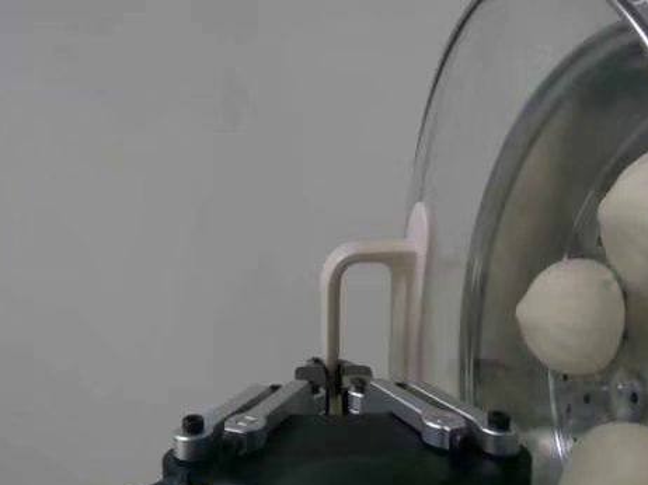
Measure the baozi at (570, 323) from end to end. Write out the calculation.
Actual size ≈ 7.5 cm
Edges: (570, 260), (570, 374)
Size in the image = 374 - 260 = 114 px
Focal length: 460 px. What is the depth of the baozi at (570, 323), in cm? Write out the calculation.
Distance from the camera = focal length · actual size / size in the image = 460 · 7.5 / 114 = 30.3 cm
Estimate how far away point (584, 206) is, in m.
0.31
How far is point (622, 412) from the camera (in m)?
0.27
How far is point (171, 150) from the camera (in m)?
0.56
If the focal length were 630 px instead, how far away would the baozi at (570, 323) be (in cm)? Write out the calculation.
Distance from the camera = focal length · actual size / size in the image = 630 · 7.5 / 114 = 41.4 cm
